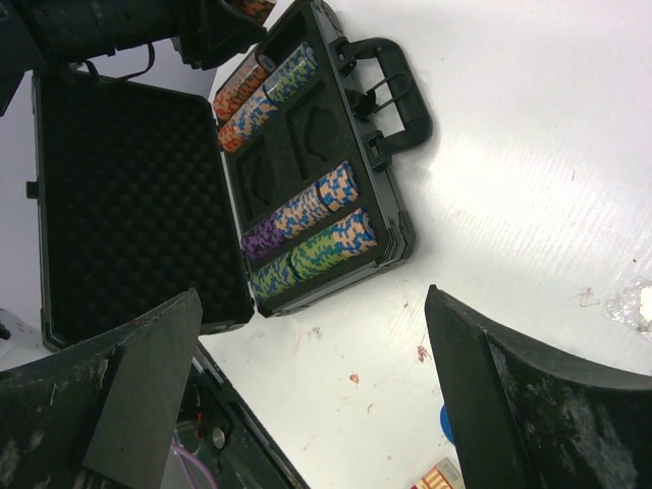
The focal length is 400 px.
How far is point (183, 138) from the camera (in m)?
0.544
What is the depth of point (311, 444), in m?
0.485
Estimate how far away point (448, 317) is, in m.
0.121
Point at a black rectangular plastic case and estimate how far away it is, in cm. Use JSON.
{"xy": [134, 185], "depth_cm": 47.8}
